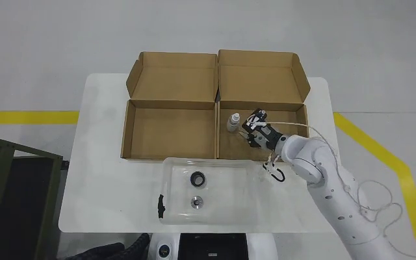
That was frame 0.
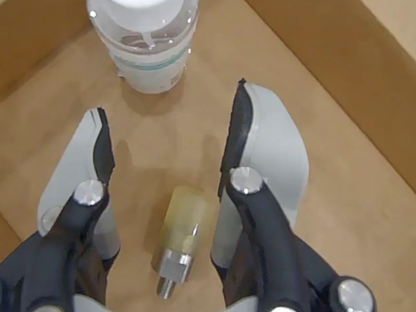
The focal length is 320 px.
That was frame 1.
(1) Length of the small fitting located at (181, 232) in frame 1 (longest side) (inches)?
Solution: 2.5 in
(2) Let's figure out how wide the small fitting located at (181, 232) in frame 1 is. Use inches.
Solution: 0.8 in
